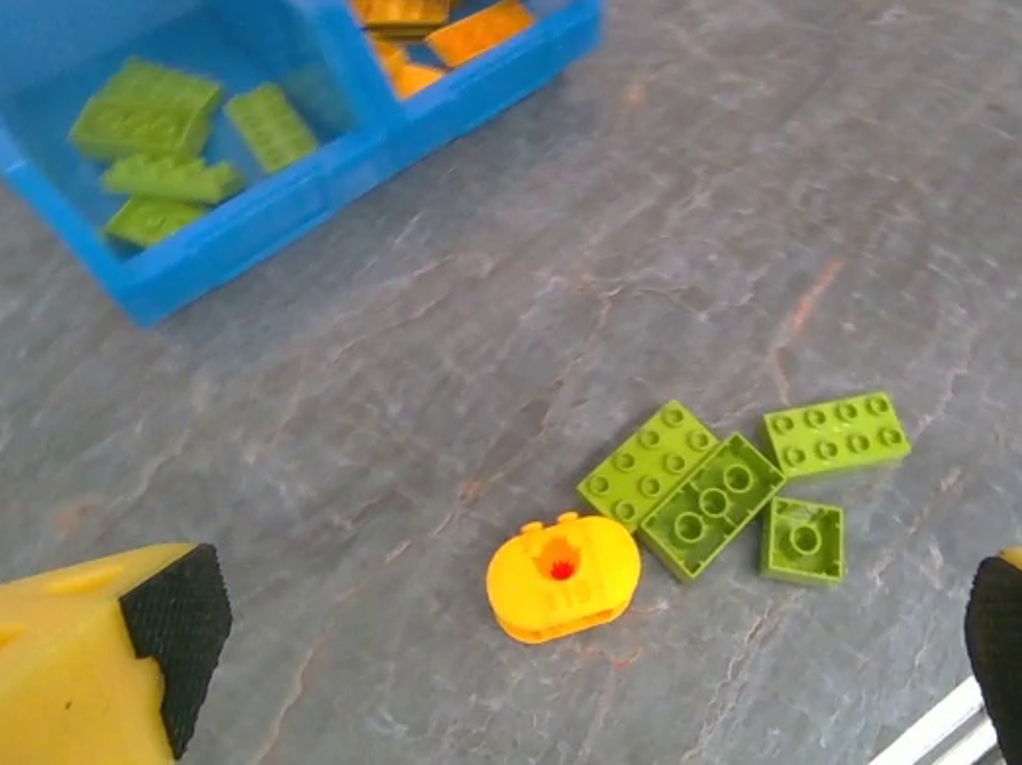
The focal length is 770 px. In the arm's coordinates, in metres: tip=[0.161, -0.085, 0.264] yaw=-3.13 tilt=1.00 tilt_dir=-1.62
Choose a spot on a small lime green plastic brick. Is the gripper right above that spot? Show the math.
Small lime green plastic brick: at (669, 446)
Going straight down, the gripper lands at: (556, 706)
Gap right in the picture ≈ 0.050 m
Gap up in the picture ≈ 0.105 m
Picture right, in the arm's axes = (cos(yaw), sin(yaw)) = (cos(-3.13), sin(-3.13)) = (-1.000, -0.012)
Picture up, in the arm's axes = (-sin(yaw), cos(yaw)) = (0.012, -1.000)
Move = gap right × picture right + gap up × picture up = 0.050 × (-1.000, -0.012) + 0.105 × (0.012, -1.000) = (-0.049, -0.106) m
Goal = tip + move = (0.161, -0.085) + (-0.049, -0.106) = (0.112, -0.191) m
Distance to move = √((-0.049)² + (-0.106)²) = 0.117 m
Lined up (within 0.02 m)? 0.117 ≥ 0.02, so no
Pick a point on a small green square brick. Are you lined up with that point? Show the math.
Small green square brick: at (801, 550)
Going straight down, the gripper lands at: (556, 706)
Gap right in the picture ≈ 0.104 m
Gap up in the picture ≈ 0.058 m
Picture right, in the arm's axes = (cos(yaw), sin(yaw)) = (cos(-3.13), sin(-3.13)) = (-1.000, -0.012)
Picture up, in the arm's axes = (-sin(yaw), cos(yaw)) = (0.012, -1.000)
Move = gap right × picture right + gap up × picture up = 0.104 × (-1.000, -0.012) + 0.058 × (0.012, -1.000) = (-0.103, -0.059) m
Goal = tip + move = (0.161, -0.085) + (-0.103, -0.059) = (0.058, -0.144) m
Distance to move = √((-0.103)² + (-0.059)²) = 0.119 m
Lined up (within 0.02 m)? 0.119 ≥ 0.02, so no
